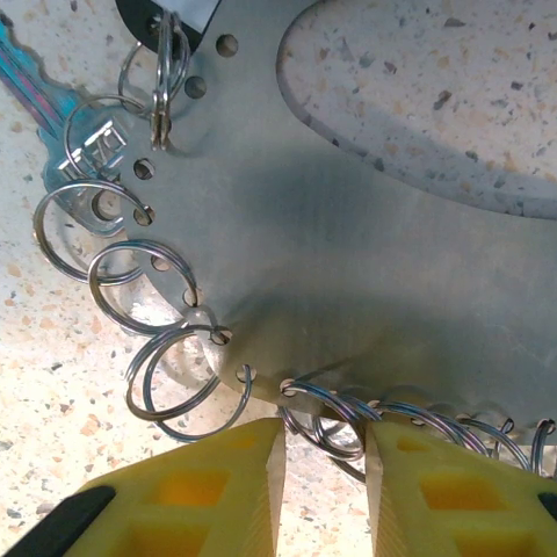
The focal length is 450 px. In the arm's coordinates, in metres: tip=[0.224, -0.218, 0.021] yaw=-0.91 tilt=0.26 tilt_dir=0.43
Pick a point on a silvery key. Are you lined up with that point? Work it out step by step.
Silvery key: at (17, 87)
Going straight down, the gripper lands at: (323, 421)
Offset right in the picture ≈ -0.060 m
Offset up in the picture ≈ 0.072 m
Picture right, in the arm's axes = (cos(yaw), sin(yaw)) = (cos(-0.91), sin(-0.91)) = (0.614, -0.790)
Picture up, in the arm's axes = (-sin(yaw), cos(yaw)) = (0.790, 0.614)
Move = offset right × picture right + offset up × picture up = -0.060 × (0.614, -0.790) + 0.072 × (0.790, 0.614) = (0.020, 0.092) m
Goal = tip + move = (0.224, -0.218) + (0.020, 0.092) = (0.244, -0.126) m
Length of the move = √(0.020² + 0.092²) = 0.094 m
Lined up (within 0.02 m)? 0.094 ≥ 0.02, so no
